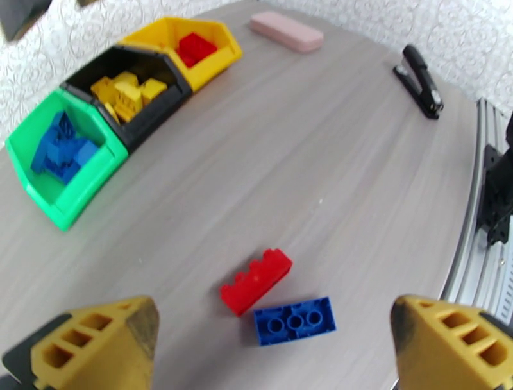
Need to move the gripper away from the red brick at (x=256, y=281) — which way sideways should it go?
Right
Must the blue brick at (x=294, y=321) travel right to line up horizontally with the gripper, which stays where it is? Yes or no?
No
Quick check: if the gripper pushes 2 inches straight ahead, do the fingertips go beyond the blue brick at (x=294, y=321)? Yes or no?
No
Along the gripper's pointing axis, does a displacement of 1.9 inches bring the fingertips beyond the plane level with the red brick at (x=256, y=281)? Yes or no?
No
